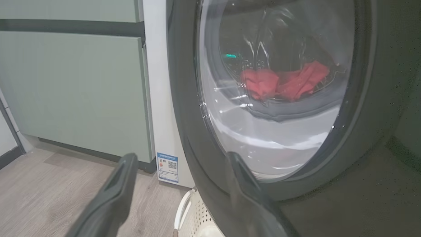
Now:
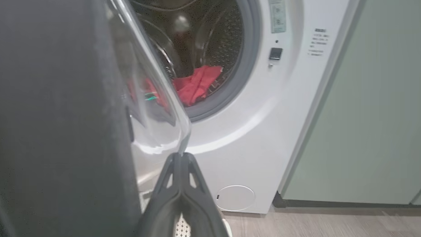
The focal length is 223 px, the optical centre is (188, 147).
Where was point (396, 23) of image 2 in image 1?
out of view
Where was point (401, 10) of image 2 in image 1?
out of view
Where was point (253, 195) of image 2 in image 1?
hidden
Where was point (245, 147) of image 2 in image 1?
hidden
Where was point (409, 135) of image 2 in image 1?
out of view
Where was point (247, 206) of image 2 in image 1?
hidden
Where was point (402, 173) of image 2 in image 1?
out of view
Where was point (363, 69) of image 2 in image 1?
out of view
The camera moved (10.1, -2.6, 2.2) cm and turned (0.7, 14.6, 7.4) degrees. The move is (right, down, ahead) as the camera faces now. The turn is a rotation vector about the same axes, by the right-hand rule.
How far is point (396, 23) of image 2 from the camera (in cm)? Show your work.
In image 1: out of view, so can't triangulate
Depth by eye ~ 39.6 cm
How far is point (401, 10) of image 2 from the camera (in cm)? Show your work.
In image 1: out of view, so can't triangulate
Depth by eye ~ 38.3 cm
